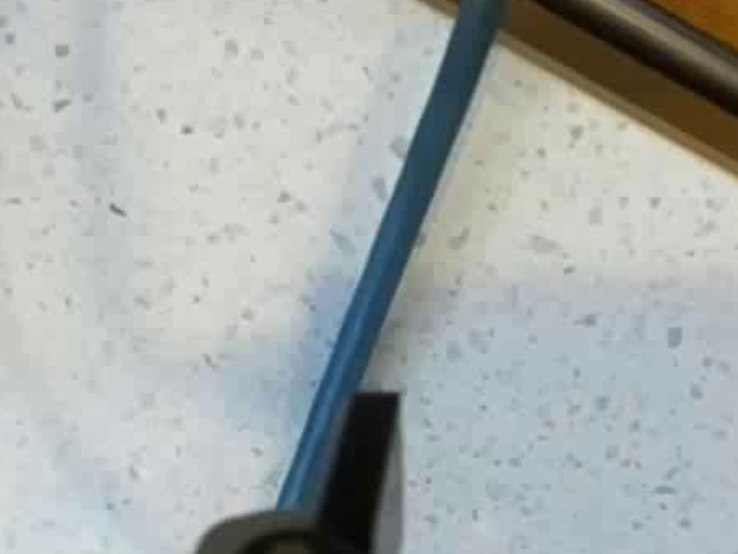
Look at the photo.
The camera is separated from pixel 628,473 by 0.277 m.
The picture puts pixel 603,447 at a depth of 0.276 m.
The straight-line distance between pixel 486,303 and pixel 272,33 is 0.075 m.
The estimated depth of pixel 486,303 from the camera is 0.270 m.
In this image, the depth of pixel 52,310 is roughly 0.285 m.
